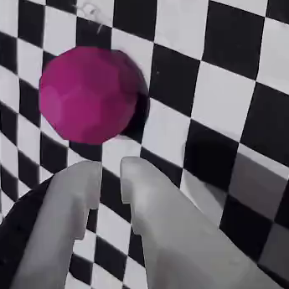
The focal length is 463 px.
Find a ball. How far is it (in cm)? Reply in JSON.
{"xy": [91, 94], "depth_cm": 14.5}
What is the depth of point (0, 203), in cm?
27.9
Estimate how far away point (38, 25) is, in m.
0.202
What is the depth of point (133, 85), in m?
0.156
